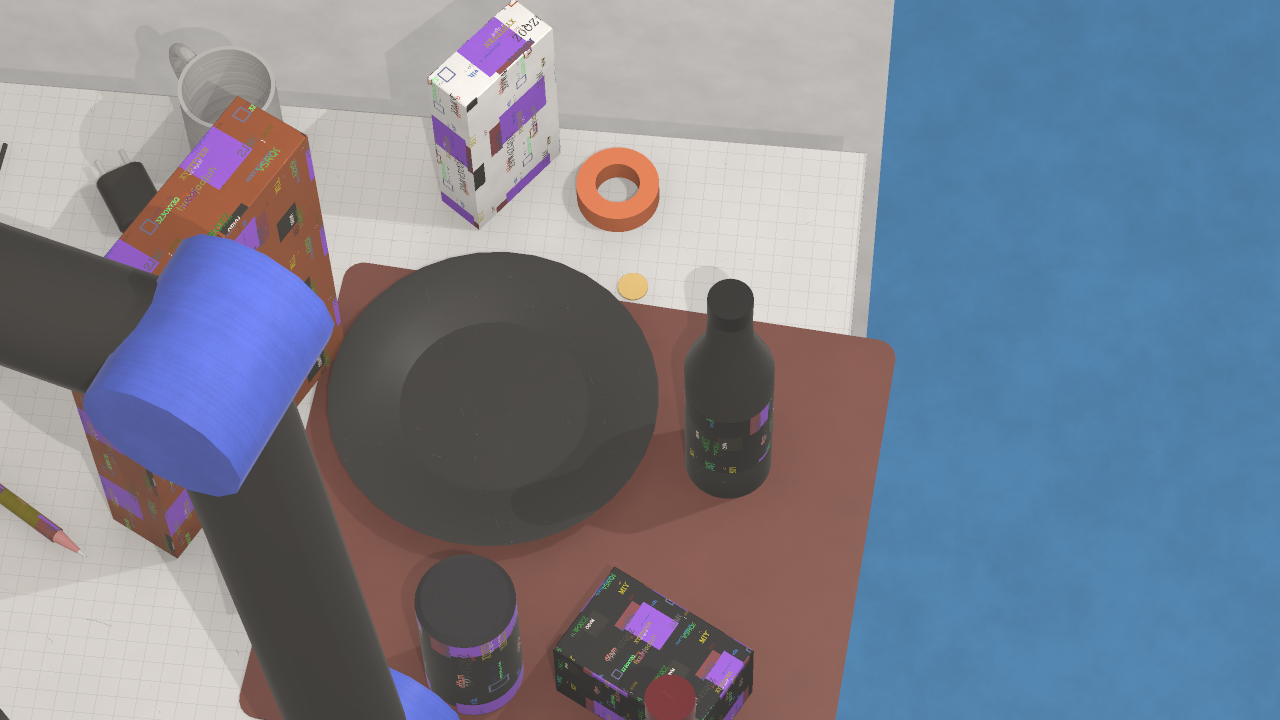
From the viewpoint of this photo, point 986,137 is 11.7 ft away.
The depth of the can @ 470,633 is 7.8 ft.
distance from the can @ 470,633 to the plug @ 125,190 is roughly 1.6 ft
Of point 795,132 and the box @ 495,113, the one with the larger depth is point 795,132.
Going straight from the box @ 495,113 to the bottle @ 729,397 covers 0.9 ft.
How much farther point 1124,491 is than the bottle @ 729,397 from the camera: 3.2 ft.
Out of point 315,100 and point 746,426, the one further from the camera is point 315,100.
